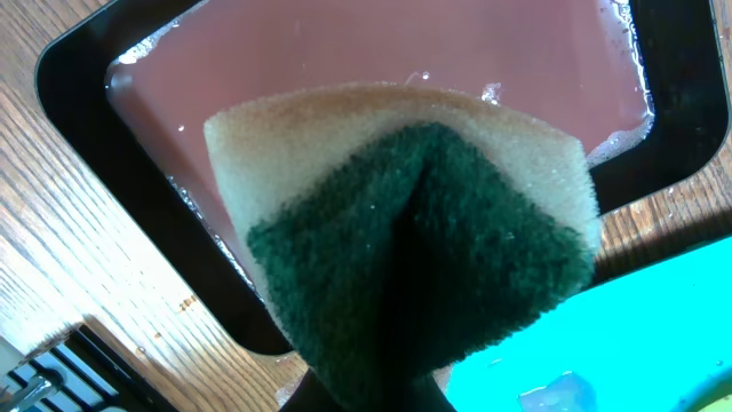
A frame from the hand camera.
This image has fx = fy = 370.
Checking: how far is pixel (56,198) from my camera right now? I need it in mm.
222 millimeters.
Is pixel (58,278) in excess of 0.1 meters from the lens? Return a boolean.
True
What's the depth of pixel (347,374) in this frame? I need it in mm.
61 millimeters.
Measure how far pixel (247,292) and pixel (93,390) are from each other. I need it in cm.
13.4 centimeters.
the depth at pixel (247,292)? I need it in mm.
236 millimeters.
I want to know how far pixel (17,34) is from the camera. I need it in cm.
19.0 centimeters.
